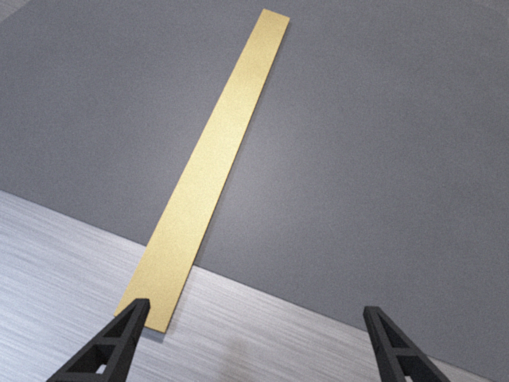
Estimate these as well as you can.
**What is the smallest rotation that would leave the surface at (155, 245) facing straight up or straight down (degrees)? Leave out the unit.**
0

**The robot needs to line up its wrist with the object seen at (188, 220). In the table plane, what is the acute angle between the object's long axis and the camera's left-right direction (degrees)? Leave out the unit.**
74

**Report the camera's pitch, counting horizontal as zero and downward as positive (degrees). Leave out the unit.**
57

